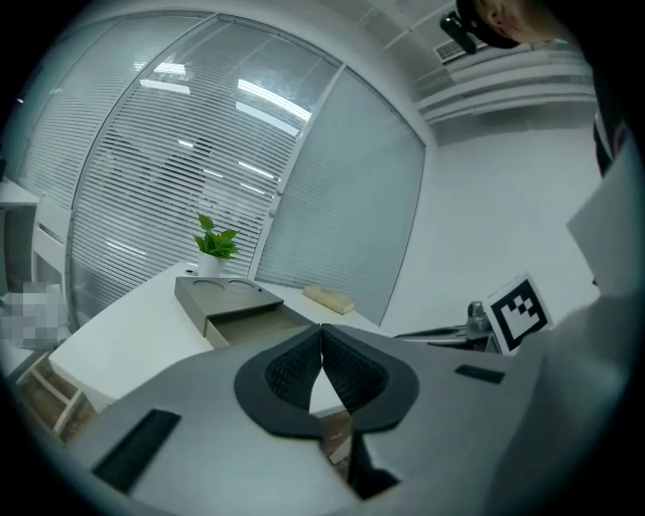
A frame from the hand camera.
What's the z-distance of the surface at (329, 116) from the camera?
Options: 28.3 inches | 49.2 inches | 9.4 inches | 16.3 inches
28.3 inches
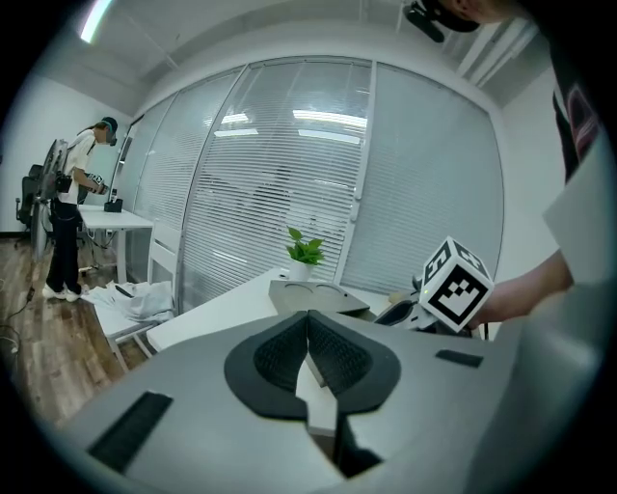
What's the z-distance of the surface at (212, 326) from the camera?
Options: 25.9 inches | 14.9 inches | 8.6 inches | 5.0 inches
8.6 inches
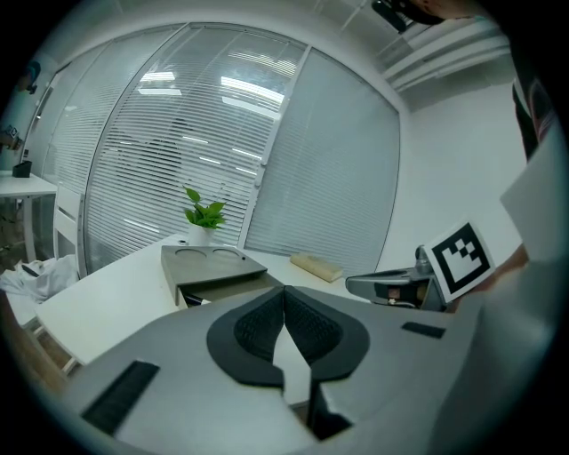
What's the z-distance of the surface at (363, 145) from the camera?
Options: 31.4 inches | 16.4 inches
31.4 inches
